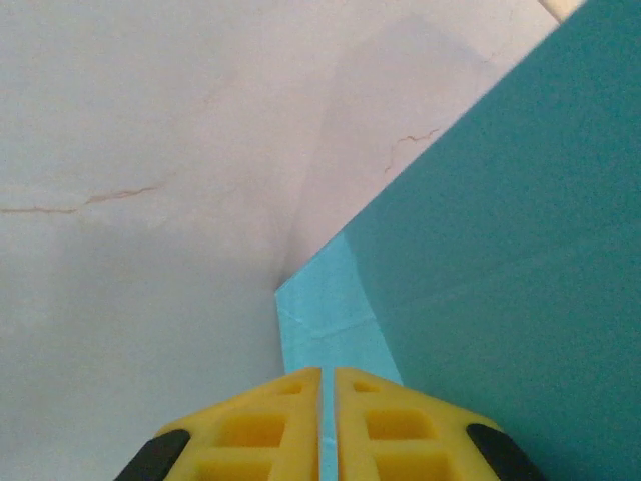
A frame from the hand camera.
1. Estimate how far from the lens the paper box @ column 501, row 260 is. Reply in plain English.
The distance from the camera to the paper box @ column 501, row 260 comes out to 65 millimetres.
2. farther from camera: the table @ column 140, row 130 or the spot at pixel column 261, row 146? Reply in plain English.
Between the table @ column 140, row 130 and the spot at pixel column 261, row 146, the one lying at greater depth is the spot at pixel column 261, row 146.
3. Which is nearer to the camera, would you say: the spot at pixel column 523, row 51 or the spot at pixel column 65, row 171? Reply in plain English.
For the spot at pixel column 523, row 51 versus the spot at pixel column 65, row 171, closer to the camera is the spot at pixel column 65, row 171.
